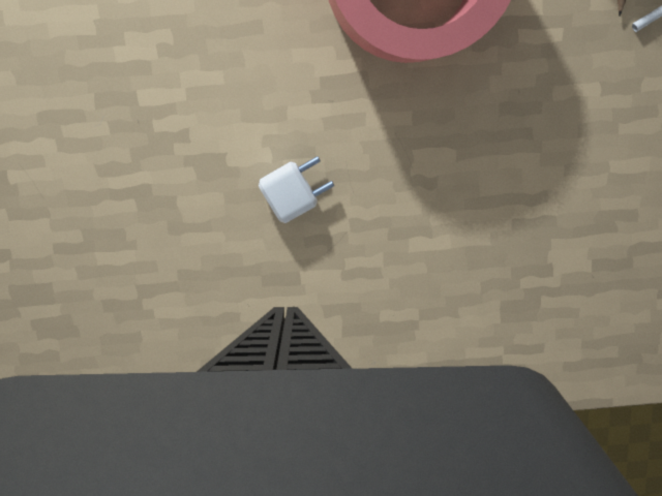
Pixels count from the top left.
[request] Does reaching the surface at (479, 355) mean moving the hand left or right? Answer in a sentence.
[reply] To bring the tool in line with the surface at (479, 355), nudge it right.
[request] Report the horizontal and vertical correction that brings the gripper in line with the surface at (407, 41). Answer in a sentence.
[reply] Relative to where the gripper currently aims, the surface at (407, 41) lies 61 mm to the right and 83 mm up.
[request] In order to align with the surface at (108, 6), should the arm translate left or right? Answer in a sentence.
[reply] The surface at (108, 6) is positioned to the gripper's left.
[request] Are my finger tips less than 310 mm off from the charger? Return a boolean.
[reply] true
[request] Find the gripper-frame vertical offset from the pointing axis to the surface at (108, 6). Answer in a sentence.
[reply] In end-effector coordinates, the vertical delta from the gripper's pointing axis to the surface at (108, 6) is 106 mm up.
